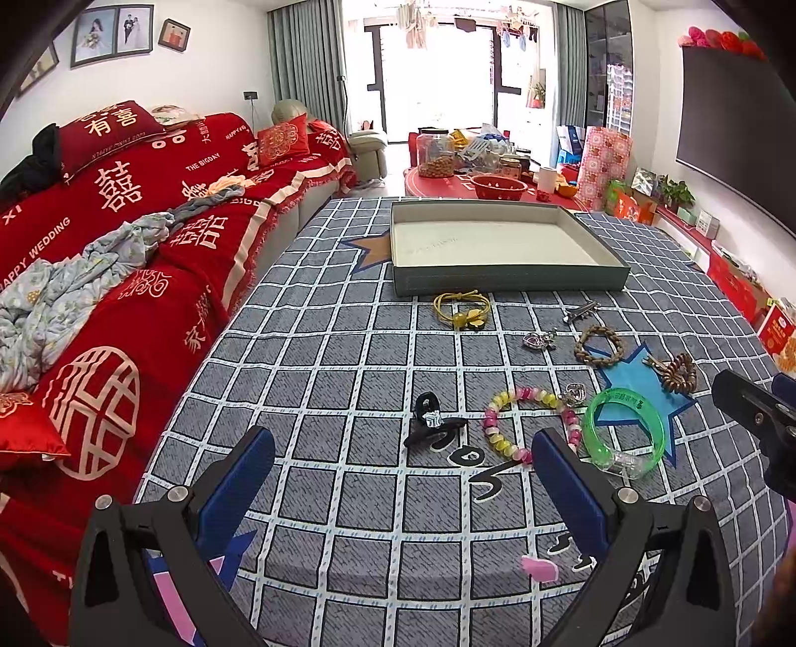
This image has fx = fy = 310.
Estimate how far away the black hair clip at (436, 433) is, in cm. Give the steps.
Actual span ≈ 3.1 cm
Edge pixels: (413, 415), (449, 443)
Span in the image = sqrt((449 - 413)^2 + (443 - 415)^2) = 46 px
Distance from the camera = focal length * actual span / span in the image = 310 * 3.1 / 46 = 20.9 cm
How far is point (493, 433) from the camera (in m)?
0.190
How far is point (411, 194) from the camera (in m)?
0.966
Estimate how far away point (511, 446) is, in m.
0.180
